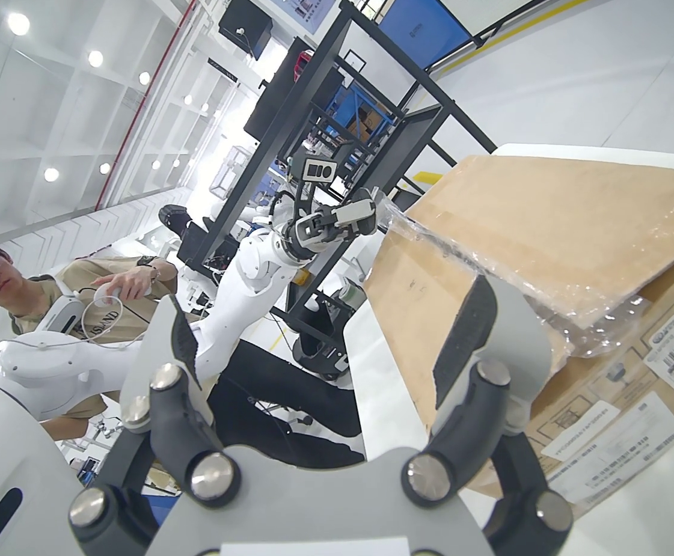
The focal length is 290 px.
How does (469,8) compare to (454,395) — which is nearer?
(454,395)

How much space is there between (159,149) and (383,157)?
549.1cm

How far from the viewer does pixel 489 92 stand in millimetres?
2055

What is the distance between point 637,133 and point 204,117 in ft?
18.99

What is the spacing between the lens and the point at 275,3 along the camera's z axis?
3.08m

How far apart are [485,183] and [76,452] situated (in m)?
4.14

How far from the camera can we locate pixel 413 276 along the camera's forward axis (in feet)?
1.05

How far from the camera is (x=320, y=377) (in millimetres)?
1645

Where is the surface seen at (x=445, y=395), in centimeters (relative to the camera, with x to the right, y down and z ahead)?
(3.1, 3.5, 8.4)

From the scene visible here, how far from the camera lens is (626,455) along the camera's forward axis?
19.3 cm

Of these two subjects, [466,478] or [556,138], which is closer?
[466,478]

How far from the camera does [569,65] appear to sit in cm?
142.8

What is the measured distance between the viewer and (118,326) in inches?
35.41

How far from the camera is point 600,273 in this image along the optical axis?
0.15m

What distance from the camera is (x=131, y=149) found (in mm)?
4487

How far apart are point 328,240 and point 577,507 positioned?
0.35 m

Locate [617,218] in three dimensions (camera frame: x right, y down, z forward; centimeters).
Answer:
(17.6, -3.6, 16.7)

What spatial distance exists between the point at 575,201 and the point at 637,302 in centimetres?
9.3

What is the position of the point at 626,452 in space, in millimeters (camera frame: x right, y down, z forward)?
(206, 125, 191)

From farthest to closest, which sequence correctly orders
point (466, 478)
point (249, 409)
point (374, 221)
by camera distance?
point (249, 409) → point (374, 221) → point (466, 478)

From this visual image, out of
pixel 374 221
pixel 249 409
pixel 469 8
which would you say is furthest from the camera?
pixel 469 8

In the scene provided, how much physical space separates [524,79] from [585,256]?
230.2cm

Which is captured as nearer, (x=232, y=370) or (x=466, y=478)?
(x=466, y=478)
